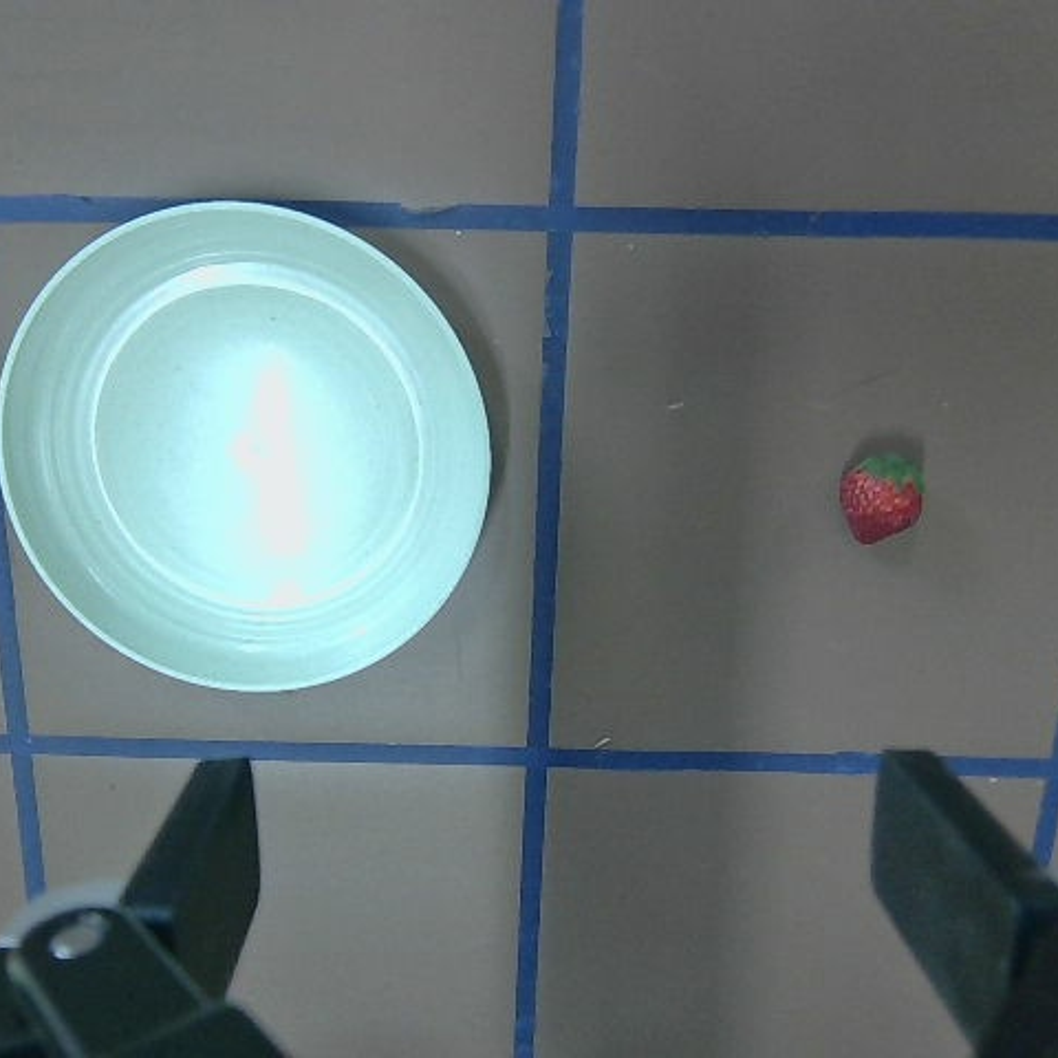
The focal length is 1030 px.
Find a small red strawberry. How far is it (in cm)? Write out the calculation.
Pixel: (880, 494)
Edge pixels: (845, 510), (923, 479)
Size in the image = sqrt((923 - 845)^2 + (510 - 479)^2) = 84 px
Physical size: about 3.2 cm
Distance from the camera = focal length * physical size / size in the image = 1030 * 3.2 / 84 = 39.2 cm
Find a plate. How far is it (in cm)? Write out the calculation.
Pixel: (243, 452)
Edge pixels: (242, 203), (242, 688)
Size in the image = 688 - 203 = 485 px
Physical size: about 19.8 cm
Distance from the camera = focal length * physical size / size in the image = 1030 * 19.8 / 485 = 42.0 cm
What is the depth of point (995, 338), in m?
0.418
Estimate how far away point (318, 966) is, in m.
0.509
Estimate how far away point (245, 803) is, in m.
0.137
